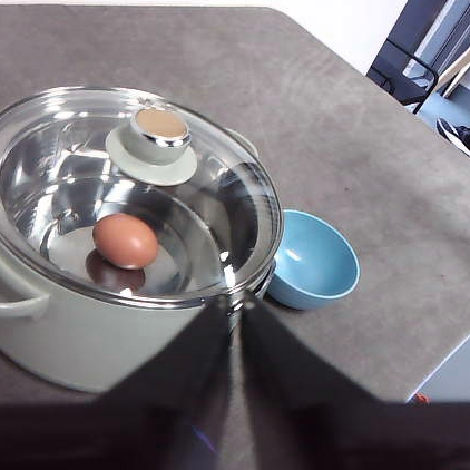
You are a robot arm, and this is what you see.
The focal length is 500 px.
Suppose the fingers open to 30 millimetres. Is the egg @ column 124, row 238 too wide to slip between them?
Yes.
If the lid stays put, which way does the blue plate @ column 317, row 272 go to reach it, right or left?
left
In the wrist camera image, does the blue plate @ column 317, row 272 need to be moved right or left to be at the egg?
left
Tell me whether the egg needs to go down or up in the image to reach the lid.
up
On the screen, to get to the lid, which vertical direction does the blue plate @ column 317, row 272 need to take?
up
